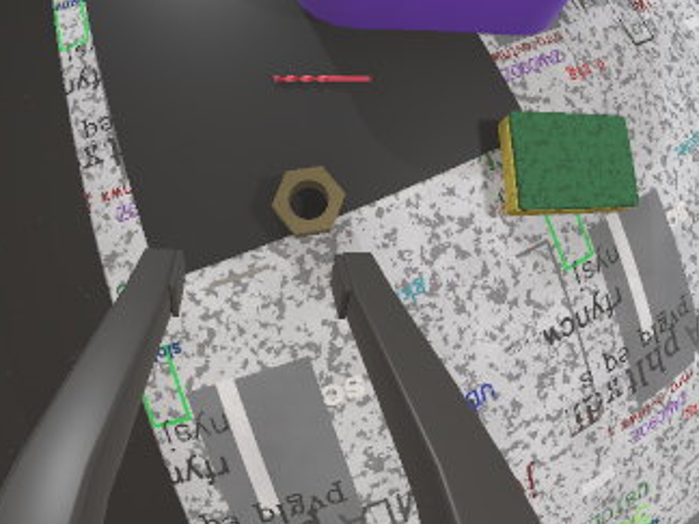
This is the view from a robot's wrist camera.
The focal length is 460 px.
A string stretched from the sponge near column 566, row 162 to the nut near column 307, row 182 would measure 17.3 centimeters.
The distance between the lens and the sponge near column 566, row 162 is 28.5 centimeters.
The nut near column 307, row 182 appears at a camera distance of 27.9 centimeters.
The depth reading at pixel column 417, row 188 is 30.1 centimeters.
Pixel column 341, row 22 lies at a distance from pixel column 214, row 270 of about 19.5 centimeters.
